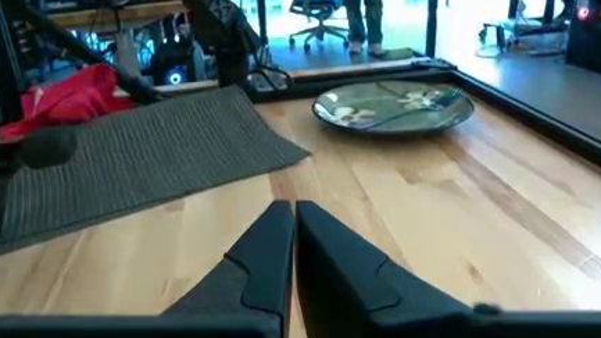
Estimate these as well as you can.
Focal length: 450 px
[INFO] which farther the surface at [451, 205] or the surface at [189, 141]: The surface at [189, 141].
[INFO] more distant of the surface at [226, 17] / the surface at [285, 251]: The surface at [226, 17].
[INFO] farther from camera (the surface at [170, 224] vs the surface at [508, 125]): The surface at [508, 125].
